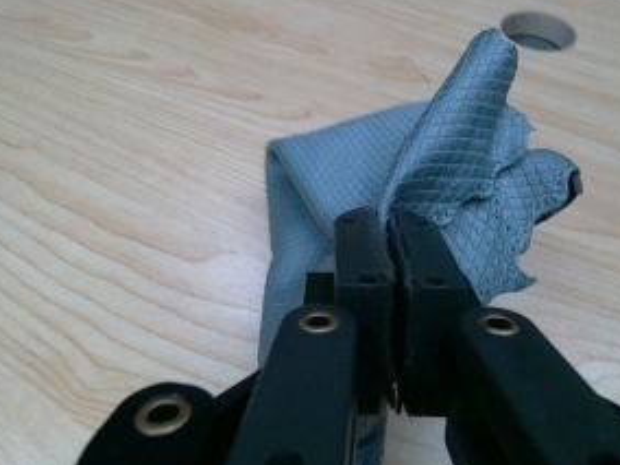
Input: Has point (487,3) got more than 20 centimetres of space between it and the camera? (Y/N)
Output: Y.
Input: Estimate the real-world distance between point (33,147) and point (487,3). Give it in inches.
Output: Approx. 12.2 inches.
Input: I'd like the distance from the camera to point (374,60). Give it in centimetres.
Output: Approx. 29.5 centimetres.
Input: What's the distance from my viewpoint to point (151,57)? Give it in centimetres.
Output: Approx. 30.5 centimetres.
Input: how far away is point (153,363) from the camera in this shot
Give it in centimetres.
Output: Approx. 18.2 centimetres.
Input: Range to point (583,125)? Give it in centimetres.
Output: Approx. 25.2 centimetres.
